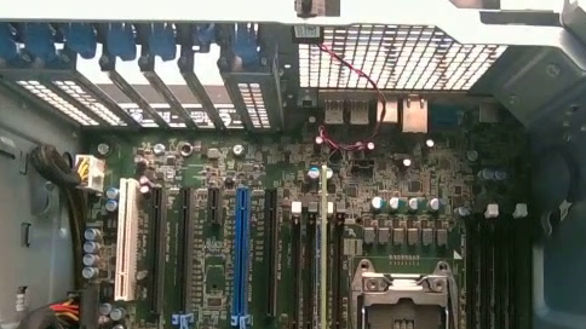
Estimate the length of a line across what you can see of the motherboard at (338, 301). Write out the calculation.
Physical size ≈ 30.4 cm
Edges: (100, 313), (528, 293)
Size in pixels = √((528 − 100)² + (313 − 293)²) = 428 px
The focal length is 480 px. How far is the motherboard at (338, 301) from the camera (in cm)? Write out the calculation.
Distance = focal length × physical size / size in pixels = 480 × 30.4 / 428 = 34.1 cm
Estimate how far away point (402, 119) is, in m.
0.321
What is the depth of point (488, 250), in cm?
33.9
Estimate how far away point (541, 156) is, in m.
0.326
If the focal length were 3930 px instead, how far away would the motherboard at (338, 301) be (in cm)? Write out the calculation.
Distance = focal length × physical size / size in pixels = 3930 × 30.4 / 428 = 279.1 cm
